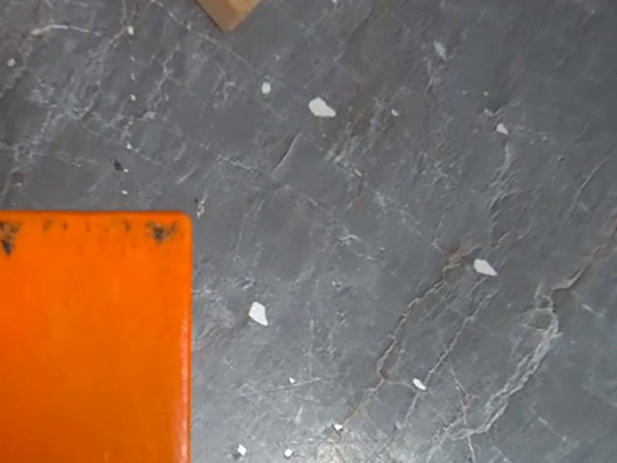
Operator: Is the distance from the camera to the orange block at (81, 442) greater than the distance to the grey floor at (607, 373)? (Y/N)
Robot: N.
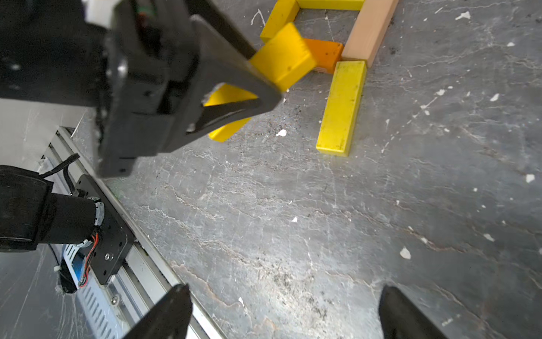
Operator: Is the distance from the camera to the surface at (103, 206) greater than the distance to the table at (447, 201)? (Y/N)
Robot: Y.
